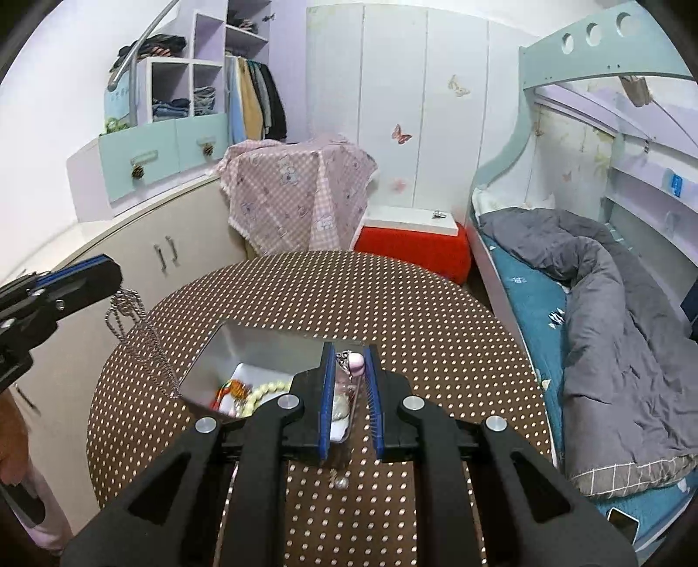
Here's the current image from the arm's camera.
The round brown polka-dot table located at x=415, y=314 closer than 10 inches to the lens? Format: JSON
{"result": false}

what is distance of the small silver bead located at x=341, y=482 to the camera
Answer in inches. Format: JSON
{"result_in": 7.0}

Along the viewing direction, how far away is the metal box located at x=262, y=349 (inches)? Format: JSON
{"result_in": 10.0}

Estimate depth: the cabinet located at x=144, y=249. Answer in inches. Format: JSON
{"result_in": 27.6}

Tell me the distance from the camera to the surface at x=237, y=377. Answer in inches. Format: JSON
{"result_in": 10.3}

